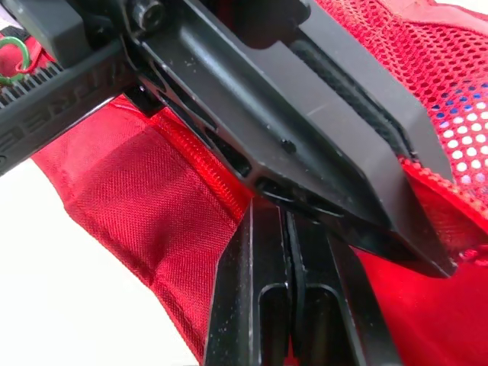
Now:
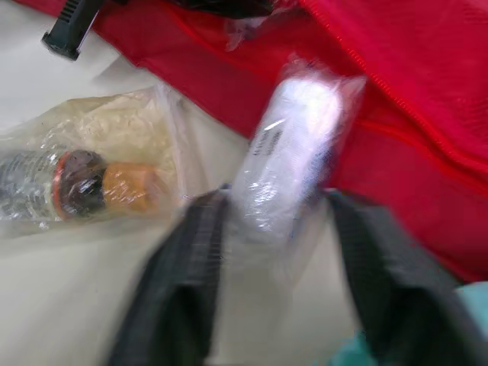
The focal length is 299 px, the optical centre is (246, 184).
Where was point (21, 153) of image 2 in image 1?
out of view
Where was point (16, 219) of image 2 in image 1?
out of view
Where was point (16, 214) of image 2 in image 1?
out of view
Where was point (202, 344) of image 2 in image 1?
on the gripper
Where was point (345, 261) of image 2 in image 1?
on the gripper
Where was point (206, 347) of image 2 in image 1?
on the gripper
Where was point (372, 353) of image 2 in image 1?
on the gripper
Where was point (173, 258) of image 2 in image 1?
on the gripper
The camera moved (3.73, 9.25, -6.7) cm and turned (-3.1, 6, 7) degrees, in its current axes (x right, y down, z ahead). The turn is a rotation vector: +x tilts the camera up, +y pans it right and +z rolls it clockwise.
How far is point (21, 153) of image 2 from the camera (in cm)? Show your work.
In image 1: out of view, so can't triangulate
Estimated depth ≈ 11.9 cm
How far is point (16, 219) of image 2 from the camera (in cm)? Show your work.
In image 1: out of view, so can't triangulate
Estimated depth ≈ 10.9 cm
